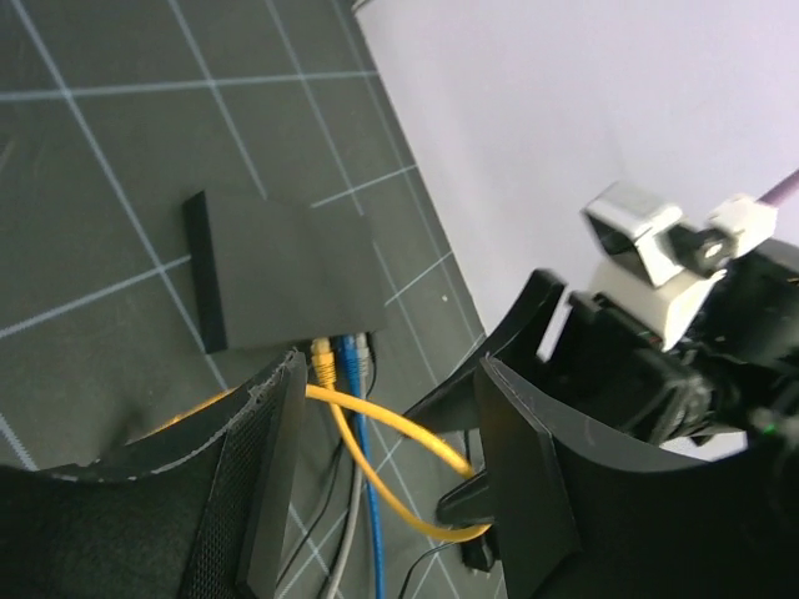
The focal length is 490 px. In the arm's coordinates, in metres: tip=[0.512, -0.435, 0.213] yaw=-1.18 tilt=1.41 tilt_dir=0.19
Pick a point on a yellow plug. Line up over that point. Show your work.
Yellow plug: pixel (323, 362)
Where the gripper would land: (118, 431)
Offset right in the picture ≈ 0.124 m
Offset up in the picture ≈ 0.066 m
Picture right, in the arm's axes = (cos(yaw), sin(yaw)) = (cos(-1.18), sin(-1.18)) = (0.381, -0.925)
Picture up, in the arm's axes = (-sin(yaw), cos(yaw)) = (0.925, 0.381)
Move = offset right * picture right + offset up * picture up = 0.124 * (0.381, -0.925) + 0.066 * (0.925, 0.381) = (0.108, -0.090) m
New position = tip + move = (0.512, -0.435) + (0.108, -0.090) = (0.620, -0.525) m
Distance to move = sqrt(0.108^2 + (-0.090)^2) = 0.141 m
Lined up before the move (within 0.02 m)? 0.141 >= 0.02, so no
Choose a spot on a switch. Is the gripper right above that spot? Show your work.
Switch: pixel (287, 268)
Where the gripper would land: (118, 431)
Offset right in the picture ≈ 0.073 m
Offset up in the picture ≈ 0.118 m
Picture right, in the arm's axes = (cos(yaw), sin(yaw)) = (cos(-1.18), sin(-1.18)) = (0.381, -0.925)
Picture up, in the arm's axes = (-sin(yaw), cos(yaw)) = (0.925, 0.381)
Move = offset right * picture right + offset up * picture up = 0.073 * (0.381, -0.925) + 0.118 * (0.925, 0.381) = (0.137, -0.023) m
New position = tip + move = (0.512, -0.435) + (0.137, -0.023) = (0.649, -0.458) m
Distance to move = sqrt(0.137^2 + (-0.023)^2) = 0.139 m
Lined up (within 0.02 m)? 0.139 >= 0.02, so no
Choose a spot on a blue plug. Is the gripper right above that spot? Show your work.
Blue plug: pixel (353, 362)
Where the gripper would land: (118, 431)
Offset right in the picture ≈ 0.155 m
Offset up in the picture ≈ 0.074 m
Picture right, in the arm's axes = (cos(yaw), sin(yaw)) = (cos(-1.18), sin(-1.18)) = (0.381, -0.925)
Picture up, in the arm's axes = (-sin(yaw), cos(yaw)) = (0.925, 0.381)
Move = offset right * picture right + offset up * picture up = 0.155 * (0.381, -0.925) + 0.074 * (0.925, 0.381) = (0.128, -0.115) m
New position = tip + move = (0.512, -0.435) + (0.128, -0.115) = (0.640, -0.550) m
Distance to move = sqrt(0.128^2 + (-0.115)^2) = 0.172 m
Lined up (within 0.02 m)? 0.172 >= 0.02, so no
